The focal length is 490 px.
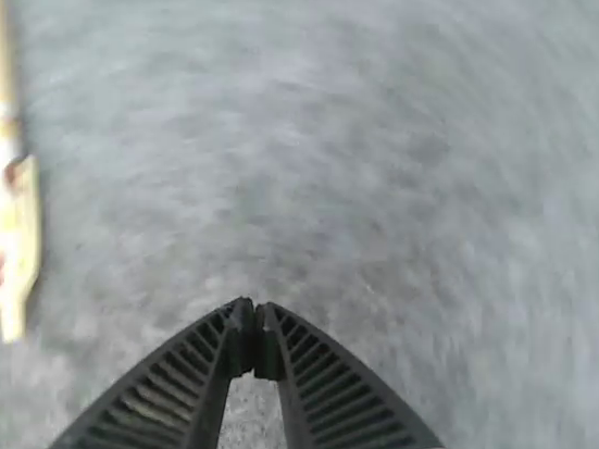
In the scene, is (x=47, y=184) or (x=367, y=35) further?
(x=367, y=35)

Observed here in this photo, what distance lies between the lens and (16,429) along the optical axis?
0.144 metres

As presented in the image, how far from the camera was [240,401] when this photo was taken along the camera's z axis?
0.150 m

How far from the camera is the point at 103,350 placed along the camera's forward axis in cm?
15.2

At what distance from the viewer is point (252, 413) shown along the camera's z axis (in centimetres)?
14.9

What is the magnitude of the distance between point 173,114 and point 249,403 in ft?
0.333

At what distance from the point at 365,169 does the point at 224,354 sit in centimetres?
8.9

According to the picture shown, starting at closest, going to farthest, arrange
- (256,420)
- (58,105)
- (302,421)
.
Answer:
(302,421)
(256,420)
(58,105)

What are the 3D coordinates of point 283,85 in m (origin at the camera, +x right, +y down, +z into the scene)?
(-0.006, -0.051, 0.179)

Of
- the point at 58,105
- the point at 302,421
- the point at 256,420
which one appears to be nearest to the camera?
the point at 302,421

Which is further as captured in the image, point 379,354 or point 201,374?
point 379,354

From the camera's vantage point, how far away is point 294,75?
0.593 ft

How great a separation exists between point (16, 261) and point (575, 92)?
0.202 metres

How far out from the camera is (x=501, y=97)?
0.599 feet

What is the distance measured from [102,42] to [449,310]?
0.509ft

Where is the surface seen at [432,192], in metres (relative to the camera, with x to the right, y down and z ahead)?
(0.046, -0.011, 0.172)

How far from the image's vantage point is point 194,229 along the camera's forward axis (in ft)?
0.536

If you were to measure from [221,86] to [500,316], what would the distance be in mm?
125

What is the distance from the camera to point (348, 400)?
9.2 cm

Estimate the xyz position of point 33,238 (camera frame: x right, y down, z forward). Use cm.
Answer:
(-8.5, 0.5, 15.6)

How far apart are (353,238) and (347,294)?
0.062 feet

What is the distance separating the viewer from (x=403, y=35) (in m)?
0.187
